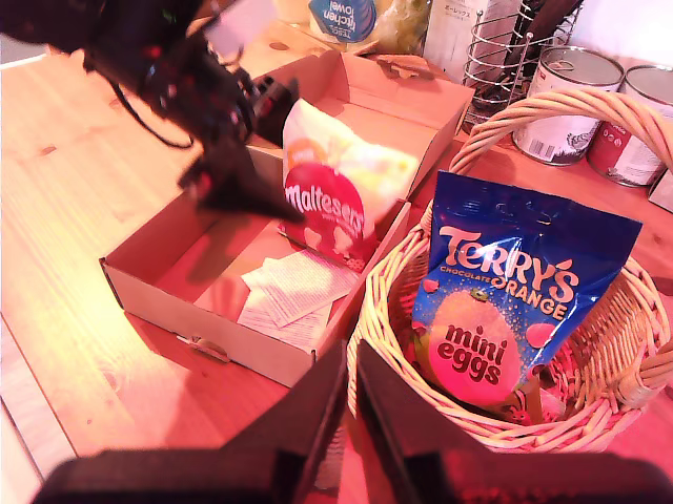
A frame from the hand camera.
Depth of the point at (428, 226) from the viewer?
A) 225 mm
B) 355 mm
B
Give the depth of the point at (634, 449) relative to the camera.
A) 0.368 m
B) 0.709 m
A
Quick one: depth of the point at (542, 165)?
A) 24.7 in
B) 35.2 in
A
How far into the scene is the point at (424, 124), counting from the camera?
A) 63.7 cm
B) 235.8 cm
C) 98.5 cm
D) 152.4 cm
A
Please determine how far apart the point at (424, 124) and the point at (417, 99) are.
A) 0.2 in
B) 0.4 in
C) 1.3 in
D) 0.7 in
C
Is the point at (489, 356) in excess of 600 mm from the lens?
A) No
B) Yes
A
